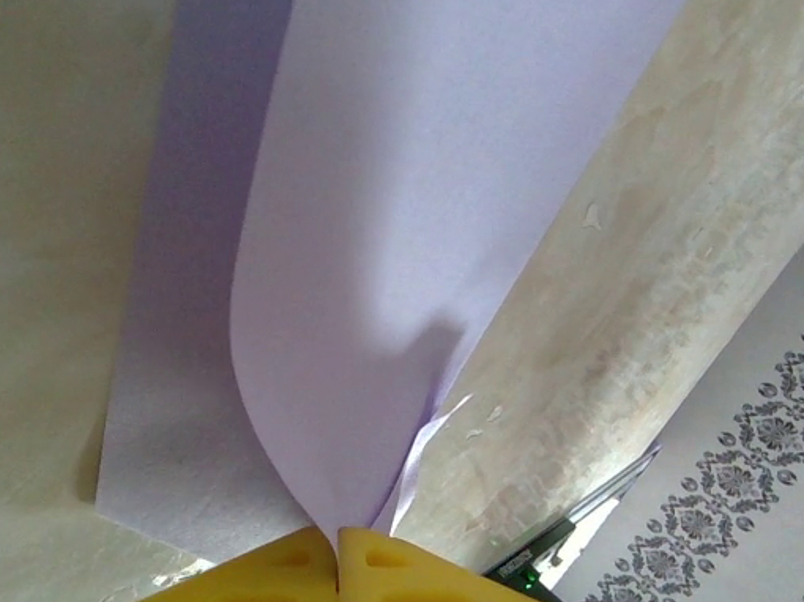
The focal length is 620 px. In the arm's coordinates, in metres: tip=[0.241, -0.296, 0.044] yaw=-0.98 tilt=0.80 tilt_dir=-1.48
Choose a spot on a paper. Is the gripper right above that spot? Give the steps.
Paper: pixel (453, 85)
Spot straight below the gripper: (223, 434)
Gap right in the picture ≈ 0.050 m
Gap up in the picture ≈ 0.049 m
Picture right, in the arm's axes = (cos(yaw), sin(yaw)) = (cos(-0.98), sin(-0.98)) = (0.557, -0.830)
Picture up, in the arm's axes = (-sin(yaw), cos(yaw)) = (0.830, 0.557)
Move = gap right × picture right + gap up × picture up = 0.050 × (0.557, -0.830) + 0.049 × (0.830, 0.557) = (0.069, -0.014) m
New position = tip + move = (0.241, -0.296) + (0.069, -0.014) = (0.310, -0.310) m
Length of the move = √(0.069² + (-0.014)²) = 0.070 m
Lined up (within 0.02 m)? 0.070 ≥ 0.02, so no
